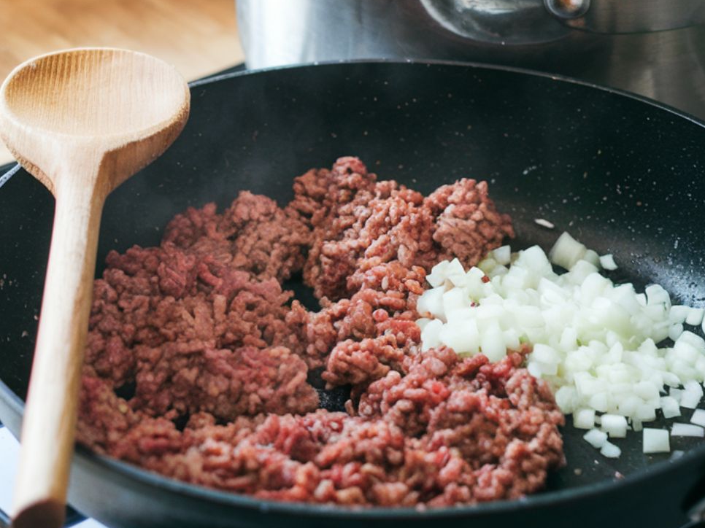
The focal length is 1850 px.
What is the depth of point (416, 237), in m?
0.678
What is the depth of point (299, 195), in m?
0.701
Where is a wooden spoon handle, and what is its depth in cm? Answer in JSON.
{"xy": [57, 361], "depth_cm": 53.7}
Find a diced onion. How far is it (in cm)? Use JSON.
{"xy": [582, 338], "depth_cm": 64.5}
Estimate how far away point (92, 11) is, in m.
0.903
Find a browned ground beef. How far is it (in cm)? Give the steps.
Location: (268, 343)
Endpoints: (93, 321), (548, 391)
Span in pixels = √((548 − 93)² + (391 − 321)²) = 460 px
True span ≈ 15.4 cm
Depth = focal length × true span / span in pixels = 1850 × 15.4 / 460 = 61.9 cm
